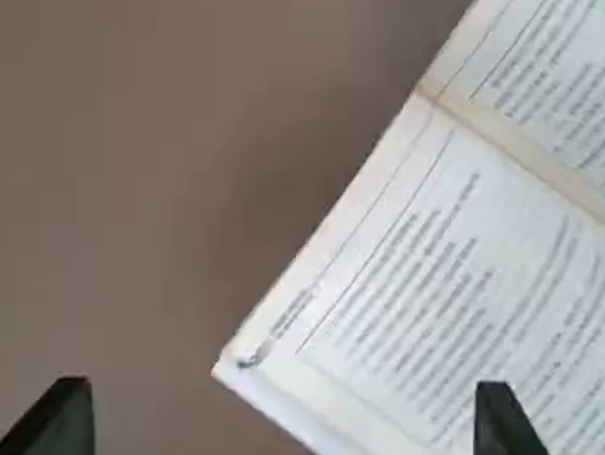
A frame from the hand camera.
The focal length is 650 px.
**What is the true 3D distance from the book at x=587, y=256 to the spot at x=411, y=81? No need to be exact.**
Around 0.11 meters

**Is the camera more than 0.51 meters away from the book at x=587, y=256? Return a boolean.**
False

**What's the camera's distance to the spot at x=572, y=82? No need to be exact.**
Around 0.28 meters

